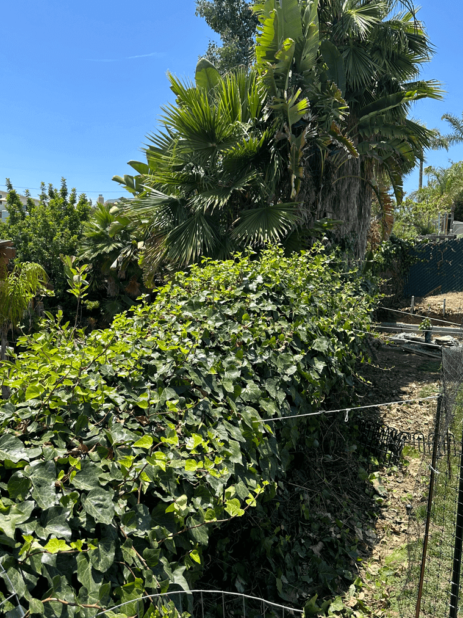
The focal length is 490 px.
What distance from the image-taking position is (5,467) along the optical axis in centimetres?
149

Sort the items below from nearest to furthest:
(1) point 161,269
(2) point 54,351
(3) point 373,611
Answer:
(2) point 54,351
(3) point 373,611
(1) point 161,269

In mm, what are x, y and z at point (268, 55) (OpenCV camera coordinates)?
(522, -3591, 7058)

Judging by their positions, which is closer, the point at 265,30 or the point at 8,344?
the point at 265,30

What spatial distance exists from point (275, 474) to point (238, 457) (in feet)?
1.78

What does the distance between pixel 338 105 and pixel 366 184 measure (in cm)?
249

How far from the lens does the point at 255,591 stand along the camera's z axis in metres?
2.72

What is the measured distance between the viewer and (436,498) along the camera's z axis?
4.24m

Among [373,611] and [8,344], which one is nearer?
[373,611]

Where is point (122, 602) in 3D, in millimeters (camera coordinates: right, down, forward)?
(-327, 877, 1442)

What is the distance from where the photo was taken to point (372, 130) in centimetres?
824

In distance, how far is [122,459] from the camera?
5.49ft

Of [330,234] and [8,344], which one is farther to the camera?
[8,344]

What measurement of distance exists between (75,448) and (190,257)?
4721mm

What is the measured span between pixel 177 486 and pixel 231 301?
5.30 ft

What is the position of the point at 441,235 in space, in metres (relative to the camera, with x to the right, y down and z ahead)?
(8.58, -2.99, 20.44)

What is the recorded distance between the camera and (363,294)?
19.4 ft

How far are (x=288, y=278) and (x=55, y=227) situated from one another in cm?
1411

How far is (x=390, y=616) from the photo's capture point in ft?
9.60

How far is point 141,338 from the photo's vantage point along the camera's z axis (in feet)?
8.34

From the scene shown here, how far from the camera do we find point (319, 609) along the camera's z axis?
282 cm

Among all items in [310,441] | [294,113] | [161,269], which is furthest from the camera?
[161,269]

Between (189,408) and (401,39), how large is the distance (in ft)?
28.1
